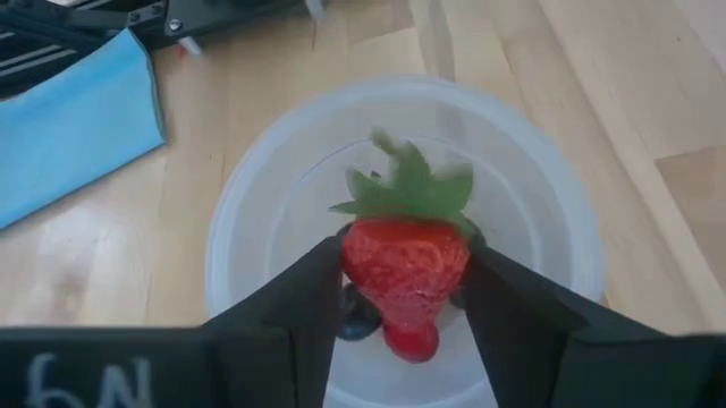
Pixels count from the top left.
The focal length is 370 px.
Operator: on the wrist cam picture how far up or down is the teal cloth located at x=82, y=124 from where the fingers aim
Reply in plain English.
Robot: Around 0.011 m up, I think.
Operator: on the wrist cam picture how far up or down is the strawberry located at x=410, y=232 from where the fingers aim
Reply in plain English.
Robot: Around 0.015 m up, I think.
Operator: What's the range from the camera to the teal cloth located at x=82, y=124? Reply in plain English.
Robot: Depth: 0.297 m.
